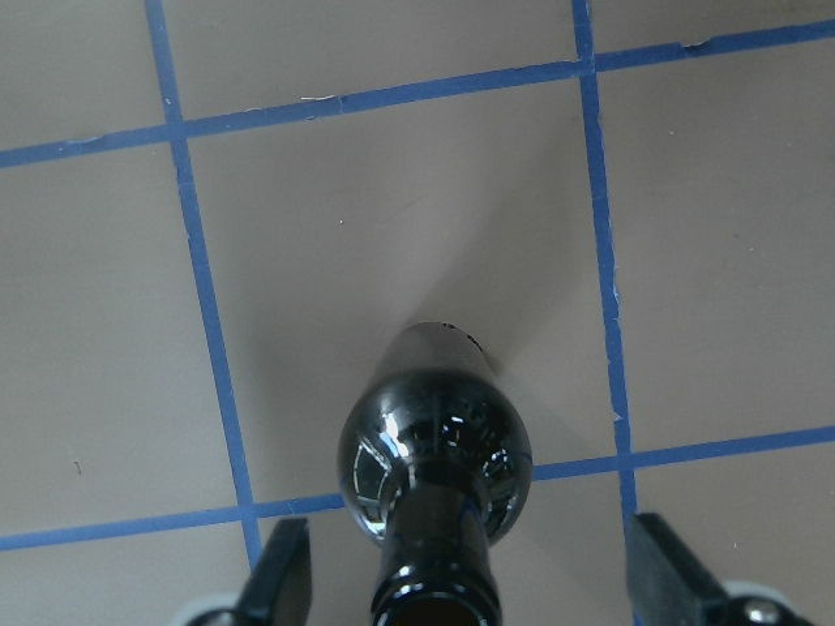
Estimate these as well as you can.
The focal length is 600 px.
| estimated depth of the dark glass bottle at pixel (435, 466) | 18.6 centimeters |
